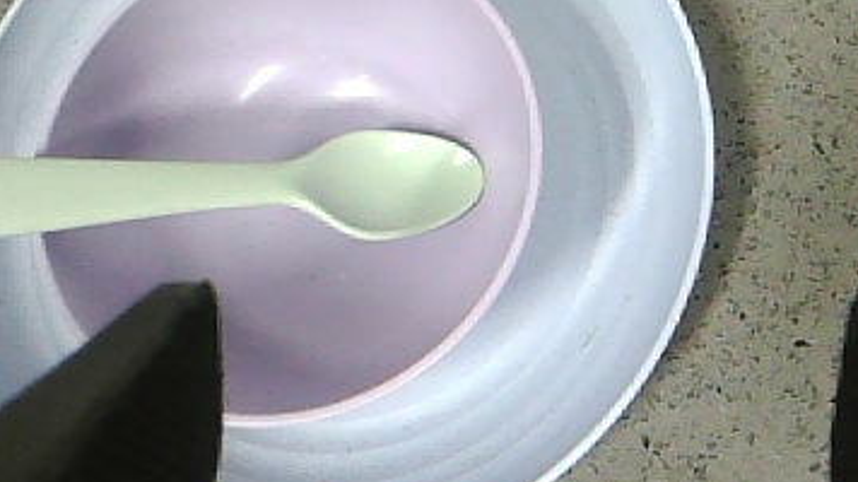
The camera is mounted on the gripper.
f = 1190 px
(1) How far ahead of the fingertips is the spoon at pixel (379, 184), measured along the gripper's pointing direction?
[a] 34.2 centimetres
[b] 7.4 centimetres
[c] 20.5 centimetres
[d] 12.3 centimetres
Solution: [c] 20.5 centimetres
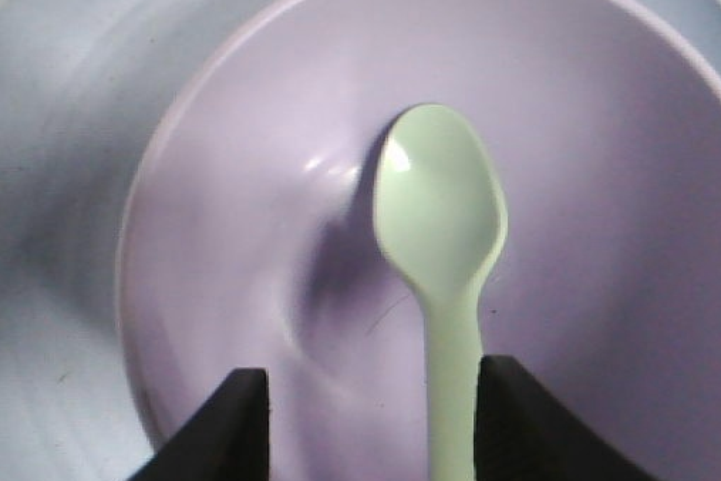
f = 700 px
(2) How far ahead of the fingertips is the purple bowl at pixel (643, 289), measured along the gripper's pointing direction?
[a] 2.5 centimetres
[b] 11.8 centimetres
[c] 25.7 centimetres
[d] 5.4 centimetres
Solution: [d] 5.4 centimetres
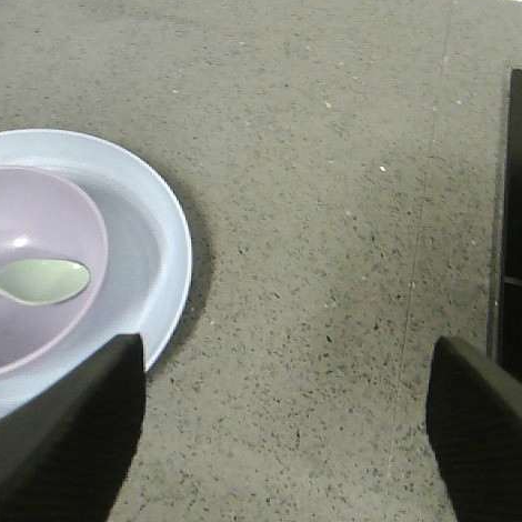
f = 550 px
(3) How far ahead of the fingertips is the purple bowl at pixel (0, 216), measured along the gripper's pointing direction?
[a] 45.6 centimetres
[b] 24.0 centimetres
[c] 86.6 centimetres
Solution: [b] 24.0 centimetres
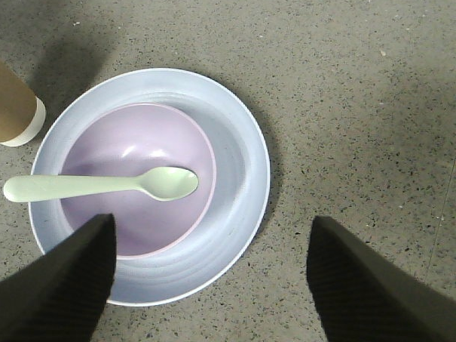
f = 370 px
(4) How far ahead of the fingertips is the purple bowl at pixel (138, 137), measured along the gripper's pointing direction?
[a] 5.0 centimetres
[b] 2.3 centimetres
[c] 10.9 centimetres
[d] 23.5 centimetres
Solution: [d] 23.5 centimetres
